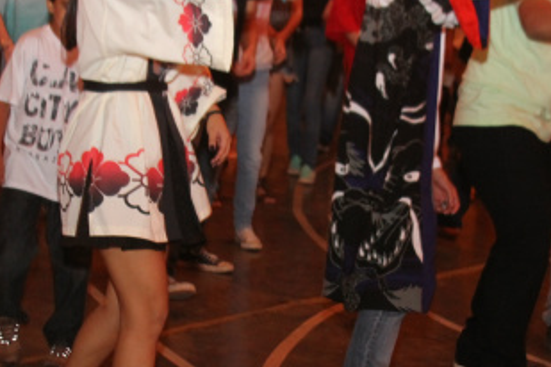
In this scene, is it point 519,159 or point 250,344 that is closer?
point 519,159

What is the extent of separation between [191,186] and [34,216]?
1.36 metres

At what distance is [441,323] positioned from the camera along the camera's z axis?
582 centimetres

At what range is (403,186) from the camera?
3.89 m

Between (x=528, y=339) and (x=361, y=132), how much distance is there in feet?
7.18

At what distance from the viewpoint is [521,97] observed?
457 cm

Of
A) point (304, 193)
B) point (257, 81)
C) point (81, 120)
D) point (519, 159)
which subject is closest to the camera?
point (81, 120)

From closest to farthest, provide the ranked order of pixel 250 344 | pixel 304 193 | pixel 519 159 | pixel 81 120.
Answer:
pixel 81 120, pixel 519 159, pixel 250 344, pixel 304 193

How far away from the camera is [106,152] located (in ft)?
11.8

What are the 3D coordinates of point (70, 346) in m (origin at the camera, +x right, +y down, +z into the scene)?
(-0.82, 0.65, 4.87)

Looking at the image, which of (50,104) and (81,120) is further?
(50,104)

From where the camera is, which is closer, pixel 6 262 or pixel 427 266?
pixel 427 266

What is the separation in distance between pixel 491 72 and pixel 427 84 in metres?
0.80

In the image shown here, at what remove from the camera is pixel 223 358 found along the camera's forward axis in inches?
202

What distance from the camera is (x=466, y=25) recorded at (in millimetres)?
3732

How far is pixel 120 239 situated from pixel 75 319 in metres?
1.36

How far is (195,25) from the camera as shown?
3.33 metres

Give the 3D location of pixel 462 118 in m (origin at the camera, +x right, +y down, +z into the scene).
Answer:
(0.73, -0.25, 4.65)

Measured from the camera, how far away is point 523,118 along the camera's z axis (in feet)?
14.9

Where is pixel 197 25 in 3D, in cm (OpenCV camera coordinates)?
(-22, -44, 333)

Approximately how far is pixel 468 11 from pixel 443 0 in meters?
0.09

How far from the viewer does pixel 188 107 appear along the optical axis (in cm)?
387

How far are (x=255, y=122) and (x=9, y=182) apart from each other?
2.22 meters
